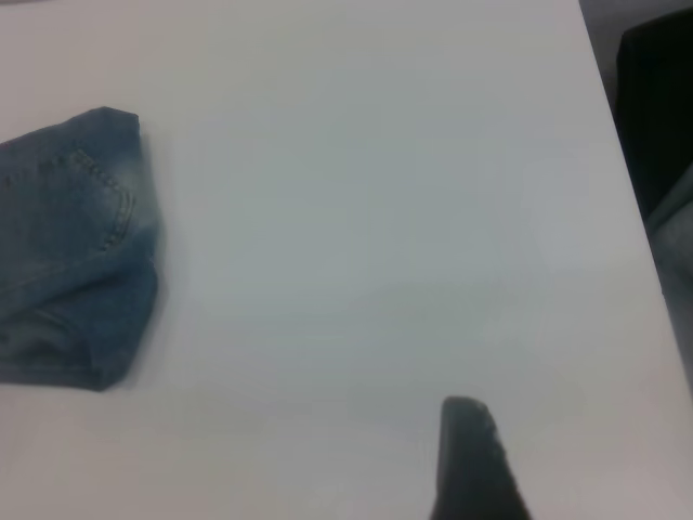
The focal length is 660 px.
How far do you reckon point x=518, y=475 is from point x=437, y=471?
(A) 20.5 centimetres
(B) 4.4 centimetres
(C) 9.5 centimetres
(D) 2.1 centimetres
B
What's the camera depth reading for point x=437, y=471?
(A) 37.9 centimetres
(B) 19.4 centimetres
A
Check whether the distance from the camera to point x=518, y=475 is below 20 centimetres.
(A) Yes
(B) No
B
